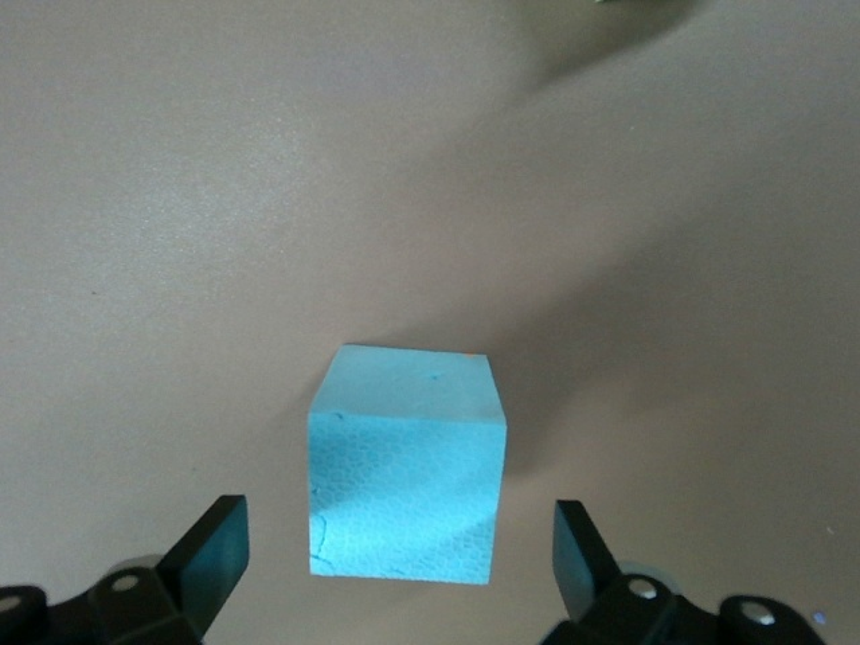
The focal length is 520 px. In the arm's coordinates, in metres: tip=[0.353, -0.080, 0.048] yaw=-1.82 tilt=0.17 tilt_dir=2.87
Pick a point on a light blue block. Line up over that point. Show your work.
Light blue block: pixel (407, 464)
Going straight down, the gripper lands at: (401, 525)
Gap right in the image: about 0.003 m
Gap up in the image: about 0.024 m
Image right, in the arm's axes = (cos(yaw), sin(yaw)) = (cos(-1.82), sin(-1.82)) = (-0.247, -0.969)
Image up, in the arm's axes = (-sin(yaw), cos(yaw)) = (0.969, -0.247)
Move = gap right * image right + gap up * image up = 0.003 * (-0.247, -0.969) + 0.024 * (0.969, -0.247) = (0.023, -0.009) m
New position = tip + move = (0.353, -0.080) + (0.023, -0.009) = (0.376, -0.089) m
Distance to move = sqrt(0.023^2 + (-0.009)^2) = 0.025 m
Already lined up (within 0.02 m)? 0.025 >= 0.02, so no
